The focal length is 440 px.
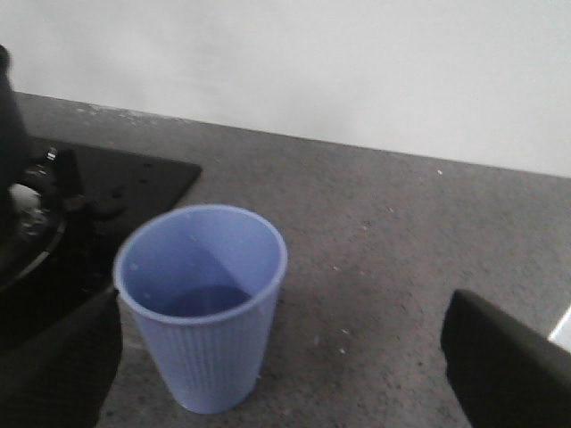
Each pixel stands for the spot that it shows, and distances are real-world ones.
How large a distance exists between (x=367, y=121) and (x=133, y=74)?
291mm

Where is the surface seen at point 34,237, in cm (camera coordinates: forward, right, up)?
(36.2, -20.9, -2.7)

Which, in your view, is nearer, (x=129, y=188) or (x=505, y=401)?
(x=505, y=401)

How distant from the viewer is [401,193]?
1.453 ft

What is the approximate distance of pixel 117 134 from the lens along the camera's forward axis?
20.26 inches

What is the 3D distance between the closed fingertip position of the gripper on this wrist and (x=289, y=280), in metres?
0.230

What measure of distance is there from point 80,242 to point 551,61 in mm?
466

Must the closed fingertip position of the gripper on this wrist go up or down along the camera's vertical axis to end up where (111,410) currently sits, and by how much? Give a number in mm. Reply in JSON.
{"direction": "down", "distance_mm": 89}

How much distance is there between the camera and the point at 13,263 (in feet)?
1.116

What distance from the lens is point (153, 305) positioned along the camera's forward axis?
247mm

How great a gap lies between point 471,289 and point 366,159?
19.4 centimetres

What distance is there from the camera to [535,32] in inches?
16.36

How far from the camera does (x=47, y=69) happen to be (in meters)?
0.564

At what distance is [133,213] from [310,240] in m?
0.162

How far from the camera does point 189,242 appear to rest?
0.260 m

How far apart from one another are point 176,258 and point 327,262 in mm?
146

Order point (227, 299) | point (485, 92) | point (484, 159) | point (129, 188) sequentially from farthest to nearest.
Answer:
1. point (484, 159)
2. point (485, 92)
3. point (129, 188)
4. point (227, 299)

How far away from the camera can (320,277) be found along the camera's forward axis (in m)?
0.350

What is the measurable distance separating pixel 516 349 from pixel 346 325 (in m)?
0.242

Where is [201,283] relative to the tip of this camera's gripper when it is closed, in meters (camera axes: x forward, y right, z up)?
(0.159, -0.056, -0.018)

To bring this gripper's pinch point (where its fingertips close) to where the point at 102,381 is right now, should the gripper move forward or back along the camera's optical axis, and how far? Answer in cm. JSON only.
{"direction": "back", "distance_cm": 2.8}

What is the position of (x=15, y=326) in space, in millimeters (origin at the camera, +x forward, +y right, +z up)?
(303, -188, -84)

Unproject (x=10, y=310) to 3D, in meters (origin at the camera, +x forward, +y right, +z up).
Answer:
(0.313, -0.198, -0.075)

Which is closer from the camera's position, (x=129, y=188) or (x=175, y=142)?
(x=129, y=188)

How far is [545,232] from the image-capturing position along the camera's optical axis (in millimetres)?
405

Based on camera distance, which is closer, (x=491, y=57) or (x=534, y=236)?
(x=534, y=236)

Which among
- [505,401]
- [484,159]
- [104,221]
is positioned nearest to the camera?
[505,401]
